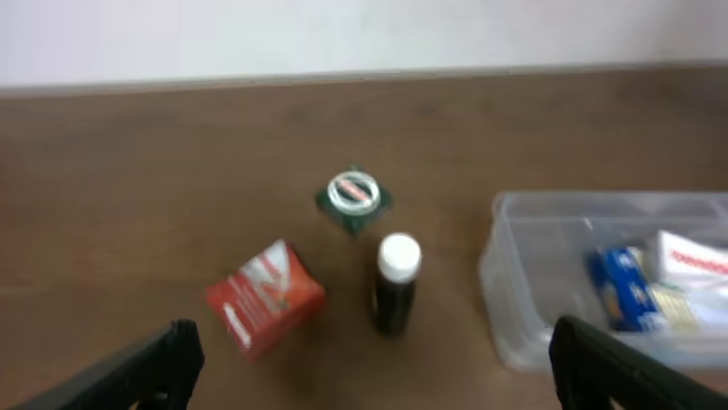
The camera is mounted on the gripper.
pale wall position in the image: [364, 33]
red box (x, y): [264, 298]
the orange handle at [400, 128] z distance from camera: not in view
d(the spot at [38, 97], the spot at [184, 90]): 21.6 cm
